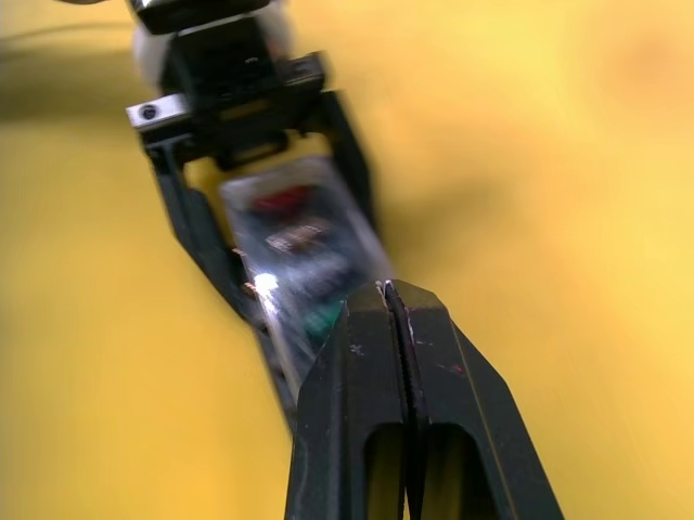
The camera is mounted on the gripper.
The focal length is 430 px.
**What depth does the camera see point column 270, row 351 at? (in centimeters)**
13.4

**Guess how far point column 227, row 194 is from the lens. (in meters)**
0.146

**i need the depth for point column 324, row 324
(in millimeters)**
129

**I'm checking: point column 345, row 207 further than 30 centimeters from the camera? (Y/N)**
N

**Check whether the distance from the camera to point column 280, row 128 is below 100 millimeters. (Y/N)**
N

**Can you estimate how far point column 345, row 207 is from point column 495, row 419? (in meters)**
0.096

